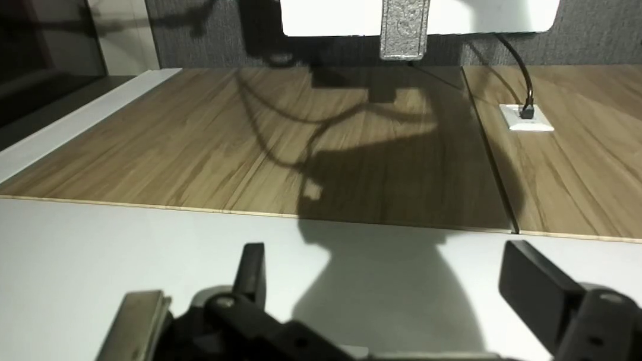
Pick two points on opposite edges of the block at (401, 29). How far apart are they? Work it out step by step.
Actual span ≈ 5.1 cm
Edges: (380, 29), (426, 31)
Span in pixels = √((426 − 380)² + (31 − 29)²) = 46 px
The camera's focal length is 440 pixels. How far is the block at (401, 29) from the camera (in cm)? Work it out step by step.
Distance = focal length × actual span ÷ span in pixels = 440 × 5.1 ÷ 46 = 48.8 cm
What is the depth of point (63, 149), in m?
1.001
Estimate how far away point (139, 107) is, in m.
1.225
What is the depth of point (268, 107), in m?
1.145
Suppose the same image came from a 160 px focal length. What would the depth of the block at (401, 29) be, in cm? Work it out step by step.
Distance = focal length × actual span ÷ span in pixels = 160 × 5.1 ÷ 46 = 17.7 cm
